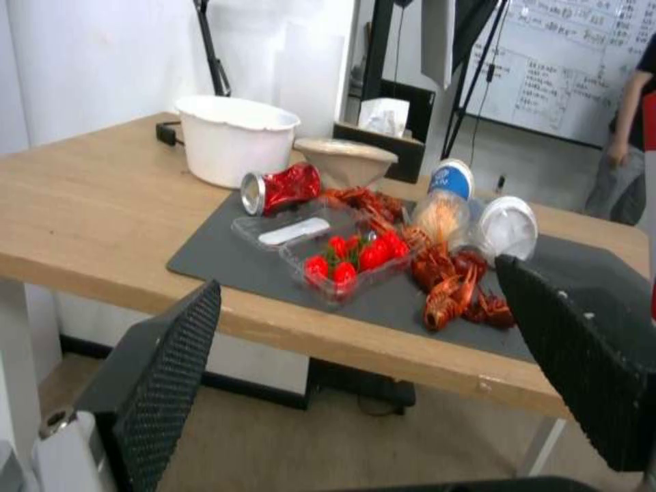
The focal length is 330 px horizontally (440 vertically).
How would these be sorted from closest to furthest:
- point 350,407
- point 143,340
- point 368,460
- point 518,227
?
point 143,340 → point 518,227 → point 368,460 → point 350,407

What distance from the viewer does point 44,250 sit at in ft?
1.096

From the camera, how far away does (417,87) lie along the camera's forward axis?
2.646 meters

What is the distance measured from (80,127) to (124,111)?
0.143 m

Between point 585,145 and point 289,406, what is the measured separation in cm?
277.2

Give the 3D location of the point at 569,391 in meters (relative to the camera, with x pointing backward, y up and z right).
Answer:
(-0.090, -0.027, 0.065)

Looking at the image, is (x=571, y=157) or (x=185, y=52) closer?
(x=185, y=52)

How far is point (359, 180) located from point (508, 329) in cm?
31.0

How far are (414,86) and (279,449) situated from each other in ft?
7.542

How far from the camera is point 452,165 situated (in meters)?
0.625

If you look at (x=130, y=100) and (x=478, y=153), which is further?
(x=478, y=153)

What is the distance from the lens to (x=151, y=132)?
73.3 cm

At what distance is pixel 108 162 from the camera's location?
0.554m

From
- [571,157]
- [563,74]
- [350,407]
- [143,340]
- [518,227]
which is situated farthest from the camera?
[571,157]

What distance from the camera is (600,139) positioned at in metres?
2.561

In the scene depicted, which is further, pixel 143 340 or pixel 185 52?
pixel 185 52

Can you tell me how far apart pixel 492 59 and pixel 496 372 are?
2589 millimetres

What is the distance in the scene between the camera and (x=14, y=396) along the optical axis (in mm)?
502

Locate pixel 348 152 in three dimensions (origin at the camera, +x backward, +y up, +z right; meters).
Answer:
(-0.563, 0.132, 0.030)

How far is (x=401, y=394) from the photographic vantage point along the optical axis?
4.117 feet

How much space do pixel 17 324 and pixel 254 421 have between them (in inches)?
30.22

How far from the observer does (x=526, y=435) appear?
1.333m

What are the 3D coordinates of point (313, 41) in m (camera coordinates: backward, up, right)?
(-0.787, 0.387, -0.043)
